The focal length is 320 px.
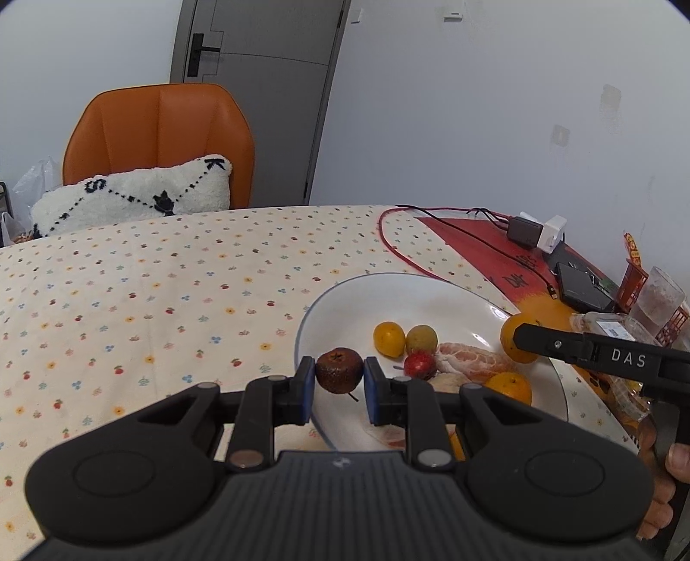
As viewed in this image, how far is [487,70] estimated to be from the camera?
30.26 inches

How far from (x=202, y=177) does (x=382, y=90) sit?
0.993m

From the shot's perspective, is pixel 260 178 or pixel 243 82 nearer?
pixel 243 82

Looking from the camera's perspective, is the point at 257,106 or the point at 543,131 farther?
the point at 257,106

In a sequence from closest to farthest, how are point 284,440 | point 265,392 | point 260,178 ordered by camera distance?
point 265,392 < point 284,440 < point 260,178

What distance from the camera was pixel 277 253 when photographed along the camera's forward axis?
0.342 m

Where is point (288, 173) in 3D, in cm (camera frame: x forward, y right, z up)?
(183.9, -32.1, 69.3)

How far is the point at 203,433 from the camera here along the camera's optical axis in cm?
7.4

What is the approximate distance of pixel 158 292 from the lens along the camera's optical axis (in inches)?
9.98

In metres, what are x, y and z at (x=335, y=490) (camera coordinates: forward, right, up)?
(0.050, -0.001, -0.037)

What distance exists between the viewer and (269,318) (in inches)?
10.23

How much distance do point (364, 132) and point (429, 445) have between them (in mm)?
1543

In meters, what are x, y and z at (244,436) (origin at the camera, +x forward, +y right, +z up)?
(0.068, -0.023, -0.035)

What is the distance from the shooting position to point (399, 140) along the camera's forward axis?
1206 mm

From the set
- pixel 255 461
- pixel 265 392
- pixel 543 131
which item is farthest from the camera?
pixel 543 131

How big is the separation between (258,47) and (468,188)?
1.274 meters

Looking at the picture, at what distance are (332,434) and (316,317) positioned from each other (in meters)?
0.087

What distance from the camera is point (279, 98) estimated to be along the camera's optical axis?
4.954ft

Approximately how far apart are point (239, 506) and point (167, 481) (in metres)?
0.016

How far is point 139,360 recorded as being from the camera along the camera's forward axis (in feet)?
0.635

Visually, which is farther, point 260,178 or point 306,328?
point 260,178

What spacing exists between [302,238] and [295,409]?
299mm

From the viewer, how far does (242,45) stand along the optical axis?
122.2cm
